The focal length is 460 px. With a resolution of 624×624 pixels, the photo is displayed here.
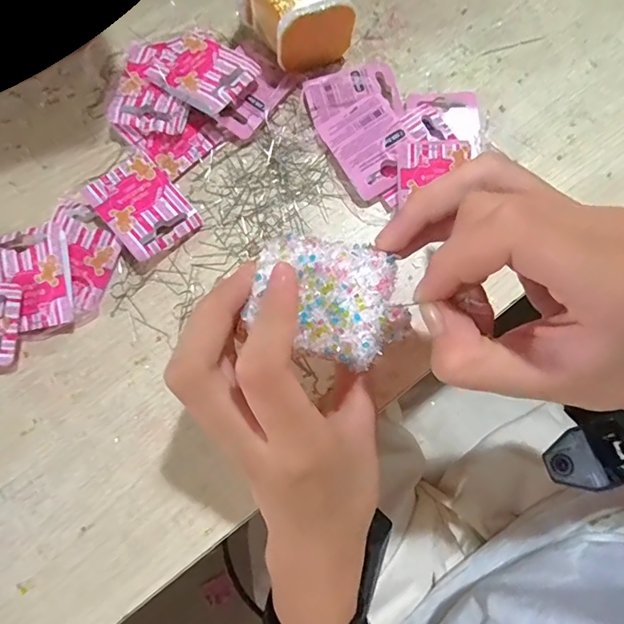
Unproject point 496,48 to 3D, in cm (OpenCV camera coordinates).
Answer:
(12.6, -17.9, 31.6)

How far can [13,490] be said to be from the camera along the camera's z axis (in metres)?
0.246

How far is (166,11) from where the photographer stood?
0.316 m

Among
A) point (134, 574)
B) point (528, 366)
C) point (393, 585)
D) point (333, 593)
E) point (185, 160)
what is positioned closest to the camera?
point (528, 366)

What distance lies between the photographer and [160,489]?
0.247m

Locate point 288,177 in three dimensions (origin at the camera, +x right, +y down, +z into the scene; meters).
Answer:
(-0.015, -0.084, 0.290)

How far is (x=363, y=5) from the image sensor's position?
0.324m

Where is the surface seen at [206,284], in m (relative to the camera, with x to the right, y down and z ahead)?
(-0.062, -0.016, 0.273)

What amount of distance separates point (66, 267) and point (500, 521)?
358 millimetres

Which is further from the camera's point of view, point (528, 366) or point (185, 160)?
point (185, 160)

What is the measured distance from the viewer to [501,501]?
366 mm

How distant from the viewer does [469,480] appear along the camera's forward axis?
0.366m

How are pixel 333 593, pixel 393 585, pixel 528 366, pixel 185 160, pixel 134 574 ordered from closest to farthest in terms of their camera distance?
pixel 528 366
pixel 333 593
pixel 134 574
pixel 185 160
pixel 393 585

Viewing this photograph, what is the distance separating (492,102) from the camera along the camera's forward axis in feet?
1.003

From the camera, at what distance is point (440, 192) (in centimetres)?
17.2

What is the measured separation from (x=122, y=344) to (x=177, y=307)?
37 millimetres

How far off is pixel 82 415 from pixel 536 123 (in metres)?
0.331

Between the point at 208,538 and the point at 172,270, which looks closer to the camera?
the point at 208,538

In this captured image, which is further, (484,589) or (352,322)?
(484,589)

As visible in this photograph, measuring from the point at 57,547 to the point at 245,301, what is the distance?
6.77 inches

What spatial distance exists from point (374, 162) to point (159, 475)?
0.714 feet

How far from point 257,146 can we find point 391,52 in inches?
4.52

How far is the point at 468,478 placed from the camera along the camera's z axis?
14.42 inches
